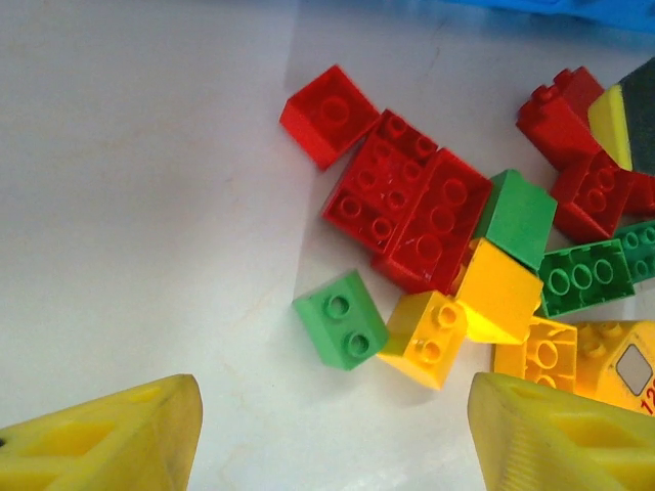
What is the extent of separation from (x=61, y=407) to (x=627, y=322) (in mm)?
255

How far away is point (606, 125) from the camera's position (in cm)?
16.4

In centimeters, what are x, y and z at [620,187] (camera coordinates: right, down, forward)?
(16.7, -3.3, 22.7)

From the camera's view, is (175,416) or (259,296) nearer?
(175,416)

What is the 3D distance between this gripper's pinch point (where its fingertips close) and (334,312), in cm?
5.7

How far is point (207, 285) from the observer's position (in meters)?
0.165

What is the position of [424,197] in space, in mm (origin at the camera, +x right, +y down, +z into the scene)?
(44, -21, 182)

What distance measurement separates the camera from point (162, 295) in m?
0.159

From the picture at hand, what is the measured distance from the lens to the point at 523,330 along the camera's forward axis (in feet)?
0.572

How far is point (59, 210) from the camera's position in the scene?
0.153 meters

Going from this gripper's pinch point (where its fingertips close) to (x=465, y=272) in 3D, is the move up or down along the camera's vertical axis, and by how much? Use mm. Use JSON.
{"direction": "up", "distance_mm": 23}

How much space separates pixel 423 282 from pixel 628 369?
112 millimetres

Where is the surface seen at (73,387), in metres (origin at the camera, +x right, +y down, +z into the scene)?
(-0.092, 0.051, 0.144)

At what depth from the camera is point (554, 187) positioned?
232mm

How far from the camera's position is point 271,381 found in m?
0.166

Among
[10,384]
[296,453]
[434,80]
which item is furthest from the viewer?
[434,80]

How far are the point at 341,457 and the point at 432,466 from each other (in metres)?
0.045

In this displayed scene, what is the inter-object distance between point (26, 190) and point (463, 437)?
0.702 ft

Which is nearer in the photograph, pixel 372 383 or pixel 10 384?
pixel 10 384

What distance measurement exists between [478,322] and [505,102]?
141mm

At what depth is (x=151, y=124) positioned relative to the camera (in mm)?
171

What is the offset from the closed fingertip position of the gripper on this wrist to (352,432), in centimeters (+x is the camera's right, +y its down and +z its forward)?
(0.9, 4.6, 7.9)

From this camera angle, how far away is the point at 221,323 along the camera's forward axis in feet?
0.539

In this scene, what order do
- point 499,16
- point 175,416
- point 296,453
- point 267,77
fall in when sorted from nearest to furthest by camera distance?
point 175,416
point 296,453
point 267,77
point 499,16

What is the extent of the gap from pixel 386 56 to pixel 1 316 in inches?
8.24

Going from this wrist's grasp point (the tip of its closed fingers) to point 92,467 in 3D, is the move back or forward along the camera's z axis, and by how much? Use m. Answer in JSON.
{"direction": "back", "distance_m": 0.037}

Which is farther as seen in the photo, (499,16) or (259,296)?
(499,16)
